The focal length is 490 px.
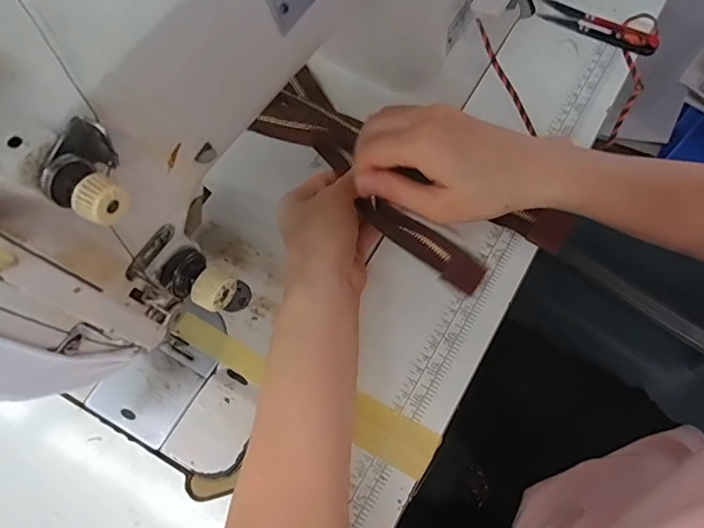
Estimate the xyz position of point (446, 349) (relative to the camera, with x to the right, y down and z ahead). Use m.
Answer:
(0.068, 0.062, 0.341)

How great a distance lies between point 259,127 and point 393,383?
9.22 inches

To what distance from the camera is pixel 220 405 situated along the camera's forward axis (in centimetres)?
34.4

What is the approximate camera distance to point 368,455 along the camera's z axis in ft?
1.064

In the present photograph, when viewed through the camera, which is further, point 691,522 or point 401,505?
point 401,505

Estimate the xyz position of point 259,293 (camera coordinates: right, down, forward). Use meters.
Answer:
(-0.065, 0.023, 0.371)

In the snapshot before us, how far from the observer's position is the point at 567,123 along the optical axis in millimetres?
397

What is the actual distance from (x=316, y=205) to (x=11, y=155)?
0.176 meters

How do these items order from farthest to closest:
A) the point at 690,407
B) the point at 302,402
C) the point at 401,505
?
the point at 690,407 > the point at 401,505 > the point at 302,402

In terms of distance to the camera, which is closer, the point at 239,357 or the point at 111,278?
the point at 111,278

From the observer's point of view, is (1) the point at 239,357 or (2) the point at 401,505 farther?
(1) the point at 239,357

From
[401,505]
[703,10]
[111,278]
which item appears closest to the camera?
[111,278]

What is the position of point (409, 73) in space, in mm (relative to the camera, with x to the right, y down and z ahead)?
(50, -155, 415)

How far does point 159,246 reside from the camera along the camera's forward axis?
0.745ft

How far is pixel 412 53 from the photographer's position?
0.402m

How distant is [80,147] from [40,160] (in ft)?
0.043

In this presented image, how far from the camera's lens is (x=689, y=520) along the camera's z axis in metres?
0.214

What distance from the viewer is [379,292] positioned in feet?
1.195

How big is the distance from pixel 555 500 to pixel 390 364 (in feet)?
0.711

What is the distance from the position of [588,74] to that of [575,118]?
45 mm

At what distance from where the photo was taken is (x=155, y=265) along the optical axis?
235mm

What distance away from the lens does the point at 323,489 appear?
25.8 centimetres
